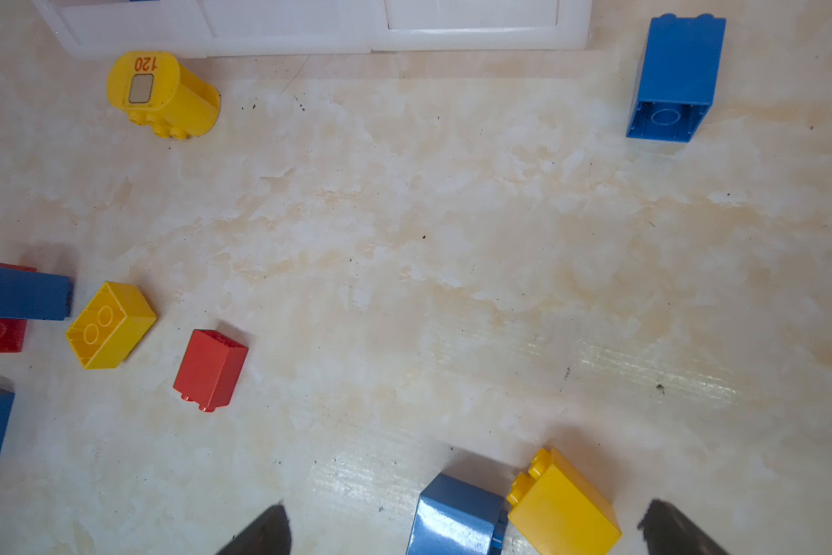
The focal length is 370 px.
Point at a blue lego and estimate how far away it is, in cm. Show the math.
Position in the image: (683, 53)
Edges: (639, 70), (715, 84)
Span in pixels = sqrt((715 - 639)^2 + (84 - 70)^2) = 77 px
Real span ≈ 3.3 cm
Depth = focal length * real span / span in pixels = 370 * 3.3 / 77 = 15.9 cm
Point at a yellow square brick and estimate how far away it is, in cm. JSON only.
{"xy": [114, 320], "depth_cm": 25.1}
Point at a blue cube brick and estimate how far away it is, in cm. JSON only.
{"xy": [22, 290], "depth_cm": 26.2}
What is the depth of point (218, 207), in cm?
26.5
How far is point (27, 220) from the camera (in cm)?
31.1
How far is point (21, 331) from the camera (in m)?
0.299
